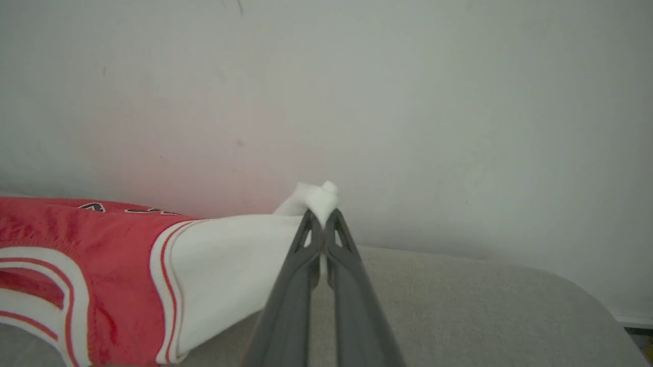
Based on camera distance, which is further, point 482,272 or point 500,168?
point 500,168

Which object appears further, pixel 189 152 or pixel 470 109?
pixel 189 152

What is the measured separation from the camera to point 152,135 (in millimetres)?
349

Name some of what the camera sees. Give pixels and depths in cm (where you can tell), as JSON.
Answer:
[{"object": "pale wall", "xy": [459, 102], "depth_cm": 26.4}, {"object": "garment", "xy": [102, 255]}]

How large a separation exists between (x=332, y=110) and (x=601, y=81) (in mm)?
266

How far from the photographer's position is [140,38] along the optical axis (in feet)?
0.872

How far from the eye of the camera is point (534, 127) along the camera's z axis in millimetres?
268

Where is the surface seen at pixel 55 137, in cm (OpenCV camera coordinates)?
(-43.2, -10.1, 37.8)

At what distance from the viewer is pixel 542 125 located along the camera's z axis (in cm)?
26.5

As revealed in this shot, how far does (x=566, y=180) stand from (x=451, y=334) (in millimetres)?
278

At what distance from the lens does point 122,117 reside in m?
0.336

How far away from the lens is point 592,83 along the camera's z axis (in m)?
0.232

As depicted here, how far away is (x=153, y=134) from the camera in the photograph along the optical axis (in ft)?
1.140

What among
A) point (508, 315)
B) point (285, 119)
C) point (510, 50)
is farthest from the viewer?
point (285, 119)

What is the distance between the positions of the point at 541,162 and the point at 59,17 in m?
0.578

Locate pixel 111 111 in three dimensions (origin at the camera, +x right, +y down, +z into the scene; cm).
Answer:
(-29.5, -12.2, 33.2)

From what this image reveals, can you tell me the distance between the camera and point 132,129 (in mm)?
347

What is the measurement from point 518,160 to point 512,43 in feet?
0.436
